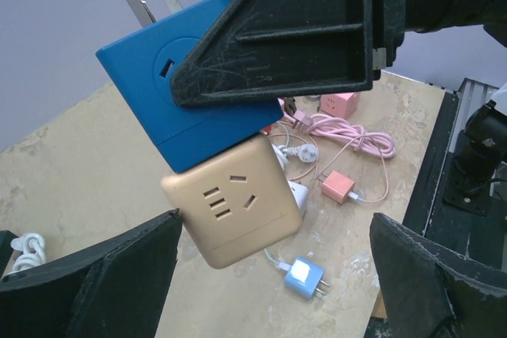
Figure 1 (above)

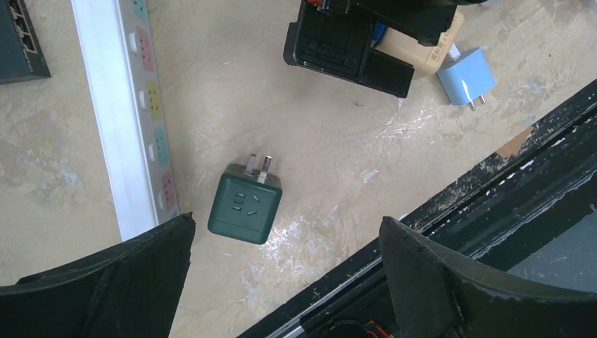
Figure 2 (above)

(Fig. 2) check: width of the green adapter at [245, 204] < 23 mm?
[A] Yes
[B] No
[B] No
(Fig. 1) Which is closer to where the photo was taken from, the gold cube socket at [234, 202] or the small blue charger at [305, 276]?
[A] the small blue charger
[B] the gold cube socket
[B] the gold cube socket
